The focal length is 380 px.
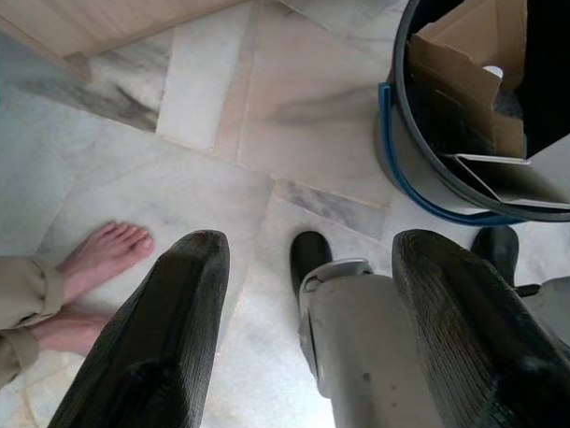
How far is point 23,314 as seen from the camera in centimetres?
51.4

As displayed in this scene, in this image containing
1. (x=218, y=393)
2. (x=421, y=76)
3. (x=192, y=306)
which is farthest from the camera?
(x=218, y=393)

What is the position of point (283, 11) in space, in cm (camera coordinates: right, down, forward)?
(-0.3, -36.6, 68.2)

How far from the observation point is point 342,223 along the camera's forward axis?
0.654m

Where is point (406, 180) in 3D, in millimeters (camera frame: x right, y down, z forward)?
(141, -39, 440)

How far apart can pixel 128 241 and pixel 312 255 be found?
1.060 ft

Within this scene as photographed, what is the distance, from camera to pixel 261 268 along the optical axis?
65.6cm

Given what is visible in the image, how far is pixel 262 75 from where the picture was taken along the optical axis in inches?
26.75

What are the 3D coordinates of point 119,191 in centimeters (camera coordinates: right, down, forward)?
(-30.2, -4.2, 68.7)

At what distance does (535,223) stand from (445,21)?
0.405 metres

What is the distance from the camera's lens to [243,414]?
0.639 meters

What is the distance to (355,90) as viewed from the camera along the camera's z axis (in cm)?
66.8

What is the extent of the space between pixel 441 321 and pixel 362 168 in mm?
601

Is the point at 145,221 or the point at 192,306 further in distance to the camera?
the point at 145,221

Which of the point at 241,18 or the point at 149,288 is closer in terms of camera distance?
the point at 149,288

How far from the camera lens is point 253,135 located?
674mm

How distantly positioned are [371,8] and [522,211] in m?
0.490

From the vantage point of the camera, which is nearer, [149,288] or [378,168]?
[149,288]

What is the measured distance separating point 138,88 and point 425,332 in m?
0.727

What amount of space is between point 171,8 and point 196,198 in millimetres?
303

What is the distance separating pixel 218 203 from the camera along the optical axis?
0.671 meters

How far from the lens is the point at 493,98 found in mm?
359

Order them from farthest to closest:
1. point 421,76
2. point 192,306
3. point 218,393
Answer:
point 218,393 → point 421,76 → point 192,306
